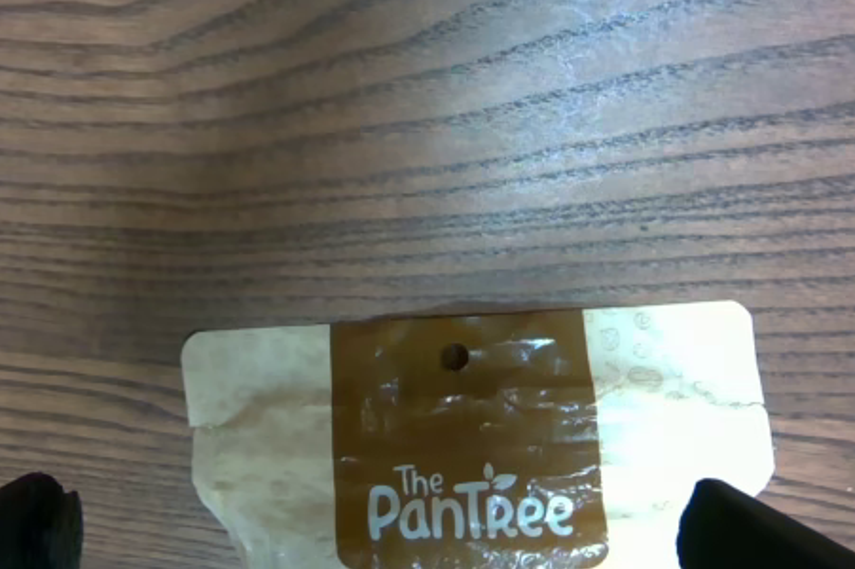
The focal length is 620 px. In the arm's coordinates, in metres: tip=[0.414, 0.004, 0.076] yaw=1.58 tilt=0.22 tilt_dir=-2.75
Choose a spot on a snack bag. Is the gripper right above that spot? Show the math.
Snack bag: at (450, 463)
Where the gripper would land: (381, 347)
Error right in the picture ≈ 0.019 m
Error up in the picture ≈ -0.026 m
Picture right, in the arm's axes = (cos(yaw), sin(yaw)) = (cos(1.58), sin(1.58)) = (-0.009, 1.000)
Picture up, in the arm's axes = (-sin(yaw), cos(yaw)) = (-1.000, -0.009)
Move = error right × picture right + error up × picture up = 0.019 × (-0.009, 1.000) + (-0.026) × (-1.000, -0.009) = (0.026, 0.019) m
Goal = tip + move = (0.414, 0.004) + (0.026, 0.019) = (0.440, 0.023) m
Distance to move = √(0.026² + 0.019²) = 0.032 m
Lined up (within 0.02 m)? 0.032 ≥ 0.02, so no
